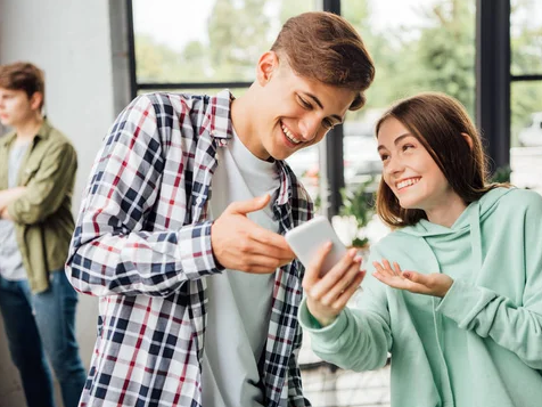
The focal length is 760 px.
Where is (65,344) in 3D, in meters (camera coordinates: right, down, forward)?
(-0.83, 0.57, 3.08)

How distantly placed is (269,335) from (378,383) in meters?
2.89

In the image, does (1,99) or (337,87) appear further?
(1,99)

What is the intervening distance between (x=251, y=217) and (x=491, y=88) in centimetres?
333

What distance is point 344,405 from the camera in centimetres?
381

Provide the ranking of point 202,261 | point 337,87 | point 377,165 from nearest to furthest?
point 202,261, point 337,87, point 377,165

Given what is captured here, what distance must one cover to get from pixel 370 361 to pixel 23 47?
2.68 meters

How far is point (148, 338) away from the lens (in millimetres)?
1198

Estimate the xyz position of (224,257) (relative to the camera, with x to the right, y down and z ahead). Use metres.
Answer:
(-0.07, 0.08, 1.07)

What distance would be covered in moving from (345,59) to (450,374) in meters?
0.64

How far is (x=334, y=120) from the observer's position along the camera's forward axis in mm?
1337

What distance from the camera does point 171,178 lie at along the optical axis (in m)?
1.22

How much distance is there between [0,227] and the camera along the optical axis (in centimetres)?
316

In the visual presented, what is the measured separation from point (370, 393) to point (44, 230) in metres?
1.91

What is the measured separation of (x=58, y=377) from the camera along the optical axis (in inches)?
123

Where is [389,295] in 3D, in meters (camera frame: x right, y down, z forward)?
(0.24, 0.18, 1.51)

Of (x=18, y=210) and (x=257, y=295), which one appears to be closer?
(x=257, y=295)

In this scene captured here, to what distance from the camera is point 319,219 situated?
44.3 inches

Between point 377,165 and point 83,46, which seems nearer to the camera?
point 83,46

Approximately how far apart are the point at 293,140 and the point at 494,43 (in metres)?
3.36

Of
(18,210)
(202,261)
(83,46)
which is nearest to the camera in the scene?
(202,261)

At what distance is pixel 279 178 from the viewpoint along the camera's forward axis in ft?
4.68

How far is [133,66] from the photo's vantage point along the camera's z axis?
3874mm
